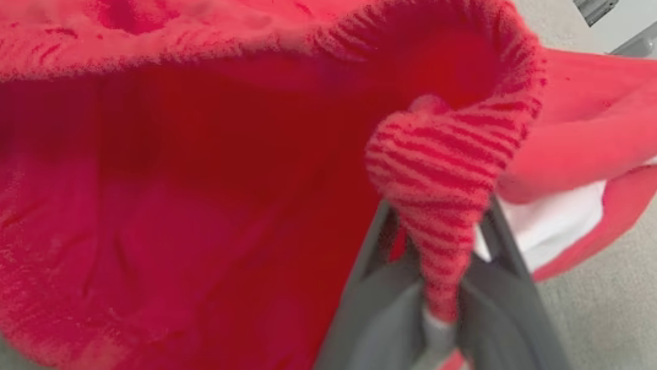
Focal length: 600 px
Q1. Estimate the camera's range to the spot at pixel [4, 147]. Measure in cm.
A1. The spot at pixel [4, 147] is at a depth of 18.3 centimeters.

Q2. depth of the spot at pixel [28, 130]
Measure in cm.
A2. From the lens, the spot at pixel [28, 130] is about 18.5 centimeters away.

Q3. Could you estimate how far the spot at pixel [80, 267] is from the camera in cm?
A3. Seen from the camera, the spot at pixel [80, 267] lies at a depth of 18.7 centimeters.

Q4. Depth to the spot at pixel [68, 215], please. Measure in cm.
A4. The spot at pixel [68, 215] is at a depth of 18.8 centimeters.

